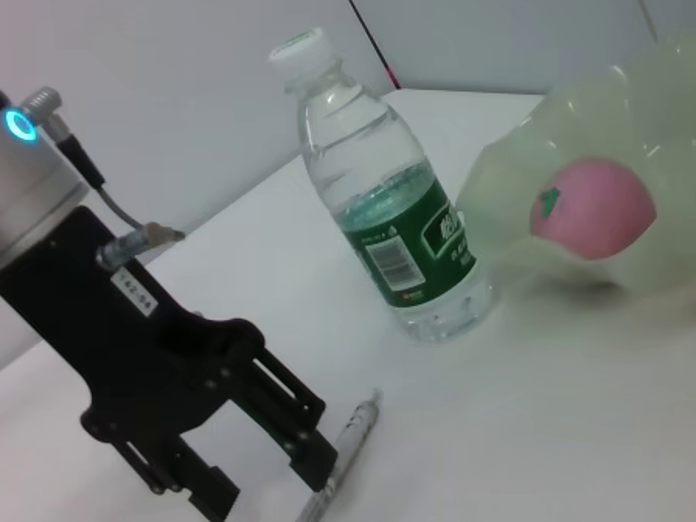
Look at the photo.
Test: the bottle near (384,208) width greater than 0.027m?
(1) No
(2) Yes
(2) Yes

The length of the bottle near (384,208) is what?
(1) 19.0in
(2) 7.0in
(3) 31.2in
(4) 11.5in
(2) 7.0in

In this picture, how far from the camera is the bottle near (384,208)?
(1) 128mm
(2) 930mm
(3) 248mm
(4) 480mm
(4) 480mm

